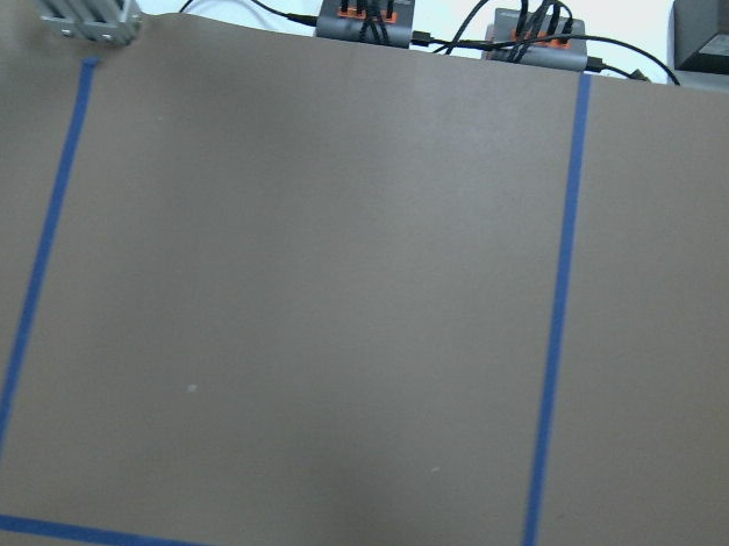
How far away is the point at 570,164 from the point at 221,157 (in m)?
0.280

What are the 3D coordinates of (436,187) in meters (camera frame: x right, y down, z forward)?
(0.057, -0.068, 0.426)

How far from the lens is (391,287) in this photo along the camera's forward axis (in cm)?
41.3

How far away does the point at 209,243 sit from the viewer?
41.6 cm

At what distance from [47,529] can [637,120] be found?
0.550 meters

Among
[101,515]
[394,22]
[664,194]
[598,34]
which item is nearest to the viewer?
[101,515]

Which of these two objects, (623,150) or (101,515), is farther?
(623,150)

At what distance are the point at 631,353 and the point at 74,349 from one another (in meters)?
0.422

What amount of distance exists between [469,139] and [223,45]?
0.215 m

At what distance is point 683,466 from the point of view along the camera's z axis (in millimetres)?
398

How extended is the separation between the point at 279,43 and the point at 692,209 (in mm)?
361

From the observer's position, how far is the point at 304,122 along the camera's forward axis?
1.417 ft

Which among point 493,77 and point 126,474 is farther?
point 493,77

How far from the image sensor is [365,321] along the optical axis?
1.343 feet

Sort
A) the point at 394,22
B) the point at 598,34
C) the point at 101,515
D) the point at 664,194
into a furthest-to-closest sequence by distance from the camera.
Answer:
the point at 598,34 → the point at 394,22 → the point at 664,194 → the point at 101,515

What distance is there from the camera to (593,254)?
420mm

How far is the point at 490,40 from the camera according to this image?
50.6 centimetres

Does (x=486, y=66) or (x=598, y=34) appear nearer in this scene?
(x=486, y=66)

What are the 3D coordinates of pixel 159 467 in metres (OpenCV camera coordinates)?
(-0.149, 0.142, 0.391)

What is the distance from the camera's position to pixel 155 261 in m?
0.413

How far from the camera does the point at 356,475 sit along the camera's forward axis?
1.289 ft

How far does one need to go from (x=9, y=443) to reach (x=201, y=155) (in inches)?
10.09

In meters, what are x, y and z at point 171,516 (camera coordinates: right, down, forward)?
(-0.139, 0.175, 0.387)
